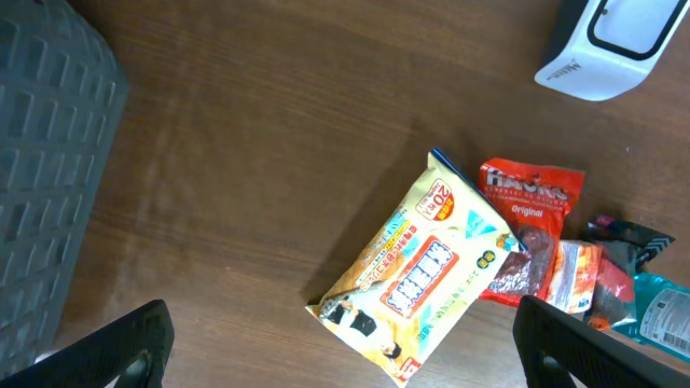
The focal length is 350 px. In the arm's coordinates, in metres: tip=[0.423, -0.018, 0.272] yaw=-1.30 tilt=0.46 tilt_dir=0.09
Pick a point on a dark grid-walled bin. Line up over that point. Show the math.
Dark grid-walled bin: pixel (63, 82)
Spot straight below the gripper: (321, 224)
Gap right in the image ≈ -0.181 m
Gap up in the image ≈ 0.108 m
Image right, in the arm's axes = (cos(yaw), sin(yaw)) = (cos(-1.30), sin(-1.30)) = (0.267, -0.964)
Image up, in the arm's axes = (-sin(yaw), cos(yaw)) = (0.964, 0.267)
Move = gap right · image right + gap up · image up = -0.181 · (0.267, -0.964) + 0.108 · (0.964, 0.267) = (0.056, 0.203) m
Goal = tip + move = (0.423, -0.018) + (0.056, 0.203) = (0.479, 0.185) m
Distance to move = √(0.056² + 0.203²) = 0.211 m
Lined up already (within 0.02 m)? 0.211 ≥ 0.02, so no
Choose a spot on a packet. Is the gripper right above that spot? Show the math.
Packet: pixel (425, 267)
Spot straight below the gripper: (321, 224)
Gap right in the image ≈ 0.101 m
Gap up in the image ≈ -0.039 m
Image right, in the arm's axes = (cos(yaw), sin(yaw)) = (cos(-1.30), sin(-1.30)) = (0.267, -0.964)
Image up, in the arm's axes = (-sin(yaw), cos(yaw)) = (0.964, 0.267)
Move = gap right · image right + gap up · image up = 0.101 · (0.267, -0.964) + (-0.039) · (0.964, 0.267) = (-0.011, -0.108) m
Goal = tip + move = (0.423, -0.018) + (-0.011, -0.108) = (0.412, -0.126) m
Distance to move = √((-0.011)² + (-0.108)²) = 0.109 m
Lined up (within 0.02 m)? 0.109 ≥ 0.02, so no
